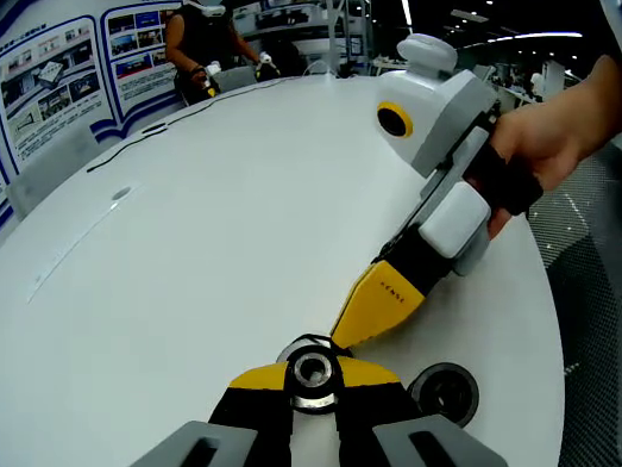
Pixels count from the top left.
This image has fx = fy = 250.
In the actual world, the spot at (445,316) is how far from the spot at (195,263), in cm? Estimated: 20.8 cm.
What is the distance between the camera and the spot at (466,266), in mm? Estimated at 128 mm.
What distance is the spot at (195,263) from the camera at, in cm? I'd estimate 20.8 cm.
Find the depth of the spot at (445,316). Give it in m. I'd estimate 0.153 m.
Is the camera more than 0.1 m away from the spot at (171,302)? yep
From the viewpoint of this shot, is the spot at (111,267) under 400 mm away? yep
